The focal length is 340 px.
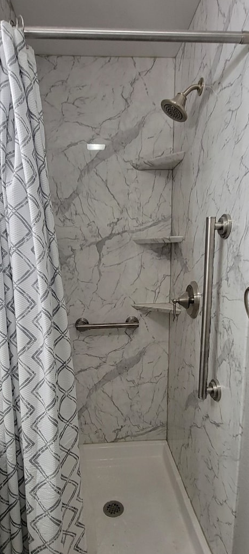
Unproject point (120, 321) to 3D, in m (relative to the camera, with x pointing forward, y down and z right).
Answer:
(2.06, 0.28, -0.03)

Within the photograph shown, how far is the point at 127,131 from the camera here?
6.52 feet

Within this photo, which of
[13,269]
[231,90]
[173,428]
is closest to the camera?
[13,269]

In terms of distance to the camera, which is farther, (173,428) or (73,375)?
(173,428)

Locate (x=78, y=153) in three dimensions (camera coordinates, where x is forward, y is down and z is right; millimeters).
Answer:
(1969, -669, -257)

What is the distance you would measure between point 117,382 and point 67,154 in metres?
1.37

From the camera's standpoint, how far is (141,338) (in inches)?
81.6

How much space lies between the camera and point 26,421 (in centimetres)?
96

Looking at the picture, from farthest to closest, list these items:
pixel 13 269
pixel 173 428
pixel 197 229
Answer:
pixel 173 428 → pixel 197 229 → pixel 13 269

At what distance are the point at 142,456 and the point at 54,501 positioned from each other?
1.24 meters

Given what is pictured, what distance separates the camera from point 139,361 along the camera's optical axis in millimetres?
2084

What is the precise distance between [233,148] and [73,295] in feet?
3.93

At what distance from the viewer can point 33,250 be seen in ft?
3.23

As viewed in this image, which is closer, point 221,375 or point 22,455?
point 22,455

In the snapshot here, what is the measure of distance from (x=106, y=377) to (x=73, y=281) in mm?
632

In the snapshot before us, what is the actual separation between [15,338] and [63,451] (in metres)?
0.42

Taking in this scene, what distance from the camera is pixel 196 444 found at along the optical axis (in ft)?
4.89

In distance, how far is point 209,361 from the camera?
1299mm

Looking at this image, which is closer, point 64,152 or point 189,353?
point 189,353

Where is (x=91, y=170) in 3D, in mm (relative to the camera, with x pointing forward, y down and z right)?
(1978, -585, -184)

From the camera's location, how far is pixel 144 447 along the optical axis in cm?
208

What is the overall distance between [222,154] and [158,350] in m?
1.22

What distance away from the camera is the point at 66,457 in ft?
3.51
